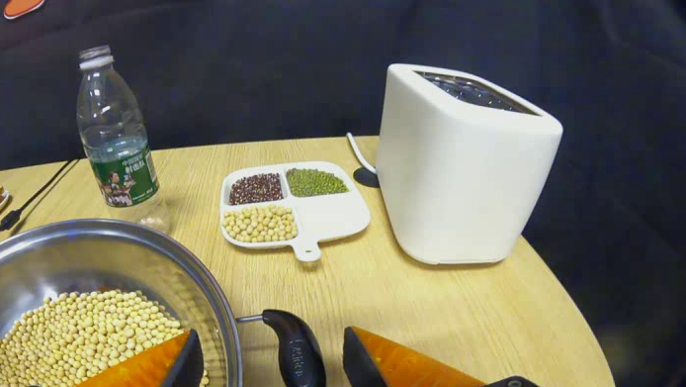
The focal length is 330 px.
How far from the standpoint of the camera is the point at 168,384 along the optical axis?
0.260 ft

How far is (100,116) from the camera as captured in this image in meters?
0.19

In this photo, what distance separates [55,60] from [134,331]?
58.3 centimetres

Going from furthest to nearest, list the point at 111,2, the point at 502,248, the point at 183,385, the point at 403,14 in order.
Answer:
the point at 403,14 → the point at 111,2 → the point at 502,248 → the point at 183,385

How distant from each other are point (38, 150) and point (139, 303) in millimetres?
598

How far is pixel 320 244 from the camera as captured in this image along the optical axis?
0.29m

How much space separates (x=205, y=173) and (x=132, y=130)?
195 millimetres

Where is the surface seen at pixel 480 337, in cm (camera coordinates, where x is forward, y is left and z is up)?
(20.7, -11.4, -12.1)

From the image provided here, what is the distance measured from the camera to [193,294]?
0.16 meters

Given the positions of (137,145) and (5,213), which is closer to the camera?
(137,145)

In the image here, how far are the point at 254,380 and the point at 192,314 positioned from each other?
66 millimetres

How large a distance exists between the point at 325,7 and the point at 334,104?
8.24 inches

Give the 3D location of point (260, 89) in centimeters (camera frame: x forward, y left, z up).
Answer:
(52.7, 14.0, 21.3)

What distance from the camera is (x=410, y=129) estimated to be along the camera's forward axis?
0.896ft

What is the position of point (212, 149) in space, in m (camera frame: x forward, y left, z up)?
(0.483, 0.212, 0.083)

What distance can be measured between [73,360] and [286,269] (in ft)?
0.64

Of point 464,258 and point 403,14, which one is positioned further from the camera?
point 403,14

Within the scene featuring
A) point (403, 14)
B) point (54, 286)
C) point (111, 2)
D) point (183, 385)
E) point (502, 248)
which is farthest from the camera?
point (403, 14)

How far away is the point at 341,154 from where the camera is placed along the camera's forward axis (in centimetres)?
47.8

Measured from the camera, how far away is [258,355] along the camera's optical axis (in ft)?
0.61

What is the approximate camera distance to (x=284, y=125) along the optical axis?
0.58m

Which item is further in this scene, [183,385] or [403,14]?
[403,14]

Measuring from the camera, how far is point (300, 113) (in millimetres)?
574
